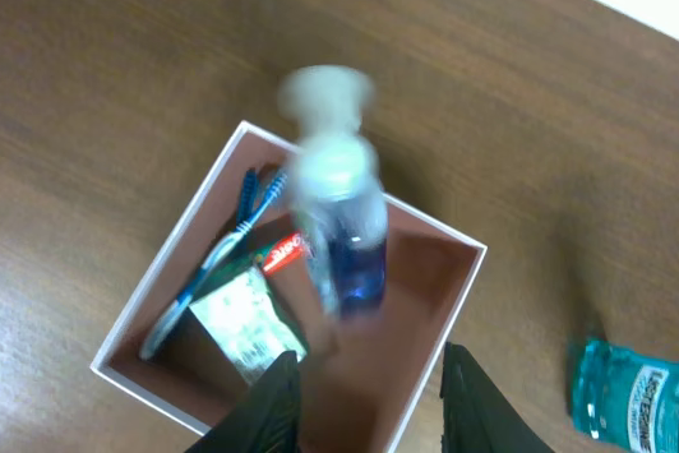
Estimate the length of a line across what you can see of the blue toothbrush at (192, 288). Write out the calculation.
Actual size ≈ 18.3 cm
Endpoints: (139, 356), (284, 174)
Size in pixels = √((284 - 139)² + (356 - 174)²) = 233 px
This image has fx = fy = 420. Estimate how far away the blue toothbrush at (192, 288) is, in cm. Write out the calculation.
Depth = focal length × actual size / size in pixels = 420 × 18.3 / 233 = 33.0 cm
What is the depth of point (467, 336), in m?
0.361
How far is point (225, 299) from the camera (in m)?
0.310
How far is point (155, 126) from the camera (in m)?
0.382
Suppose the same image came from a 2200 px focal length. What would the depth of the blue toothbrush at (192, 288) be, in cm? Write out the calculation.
Depth = focal length × actual size / size in pixels = 2200 × 18.3 / 233 = 172.8 cm
